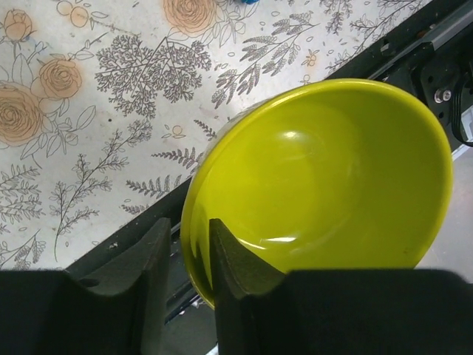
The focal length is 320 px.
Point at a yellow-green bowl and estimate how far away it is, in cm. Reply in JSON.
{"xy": [324, 177], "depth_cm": 16.2}
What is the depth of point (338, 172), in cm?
16.0
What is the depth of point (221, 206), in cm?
15.4
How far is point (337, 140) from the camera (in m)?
0.152
